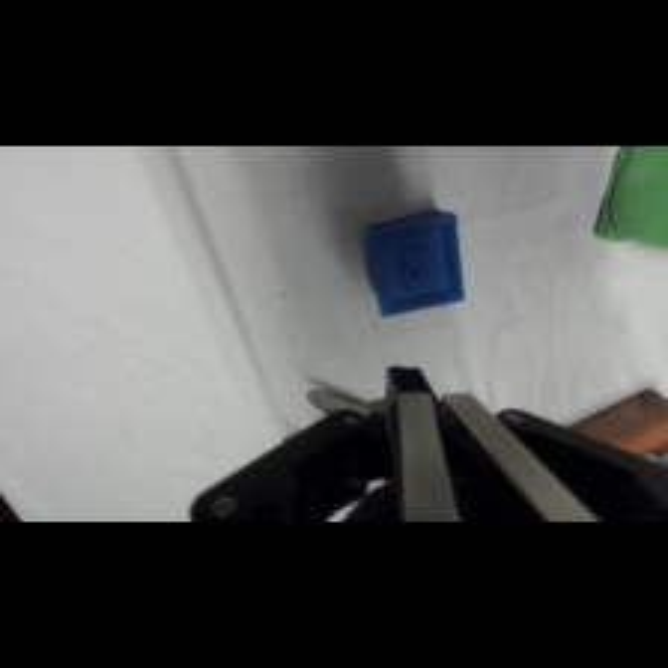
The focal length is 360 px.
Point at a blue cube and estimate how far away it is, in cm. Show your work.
Location: (416, 263)
Edge pixels: (367, 272), (458, 253)
Span in pixels = √((458 − 367)² + (272 − 253)²) = 93 px
Actual span ≈ 5.8 cm
Distance = focal length × actual span ÷ span in pixels = 360 × 5.8 ÷ 93 = 22.5 cm
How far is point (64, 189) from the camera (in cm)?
26.6
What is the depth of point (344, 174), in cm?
25.6
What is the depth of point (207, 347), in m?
0.307
